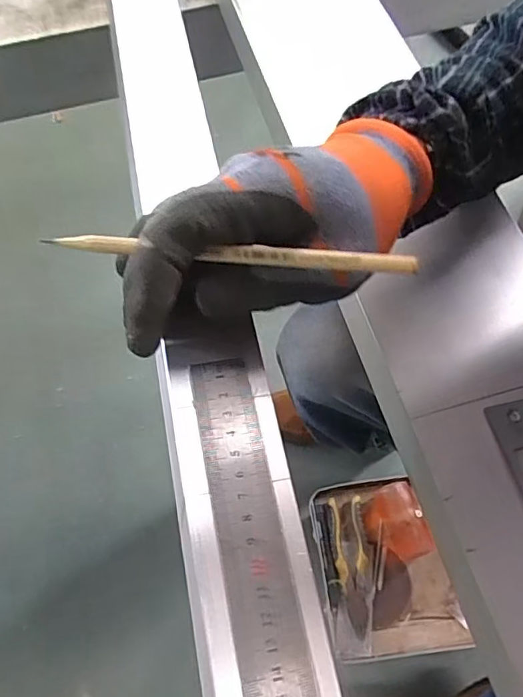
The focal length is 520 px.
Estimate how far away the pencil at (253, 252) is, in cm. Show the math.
Edges: (41, 240), (419, 266)
Real size across the line of sight ~ 16.8 cm
Apparent size = sqrt((419 - 41)**2 + (266 - 240)**2) = 379 px
Depth = focal length * real size / apparent size = 520 * 16.8 / 379 = 23.1 cm
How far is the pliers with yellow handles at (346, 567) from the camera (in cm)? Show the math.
Edges: (347, 502), (360, 641)
Real size across the line of sight ~ 20.9 cm
Apparent size = sqrt((360 - 347)**2 + (641 - 502)**2) = 140 px
Depth = focal length * real size / apparent size = 520 * 20.9 / 140 = 77.6 cm
